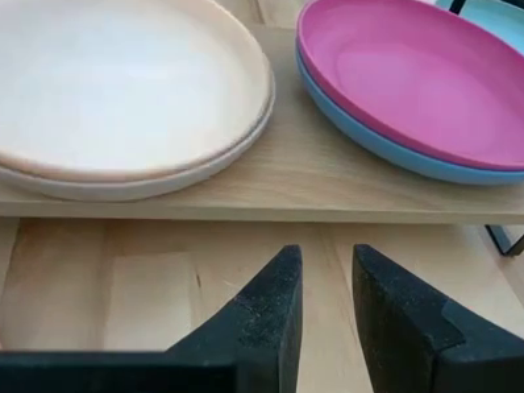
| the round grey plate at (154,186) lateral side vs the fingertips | Left. |
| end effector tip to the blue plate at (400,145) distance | 13.3 centimeters. |
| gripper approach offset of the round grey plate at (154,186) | 9.4 centimeters. |
